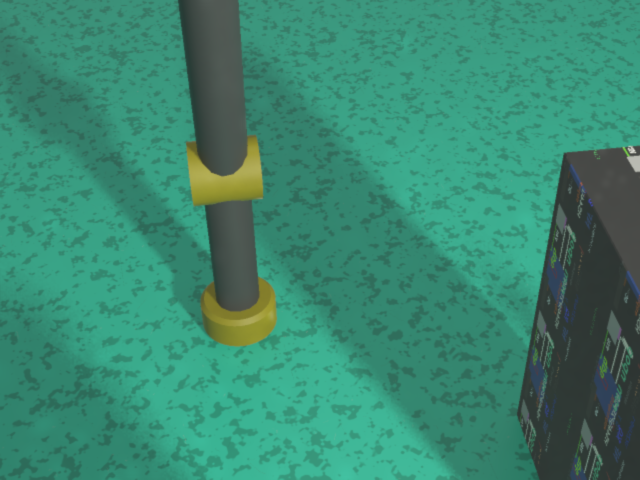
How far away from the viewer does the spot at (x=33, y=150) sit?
116.5 cm
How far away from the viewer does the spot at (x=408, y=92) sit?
124.5 cm
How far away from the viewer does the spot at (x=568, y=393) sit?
70.9 cm
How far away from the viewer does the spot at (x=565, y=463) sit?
73.2 cm
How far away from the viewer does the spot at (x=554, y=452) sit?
75.7 cm
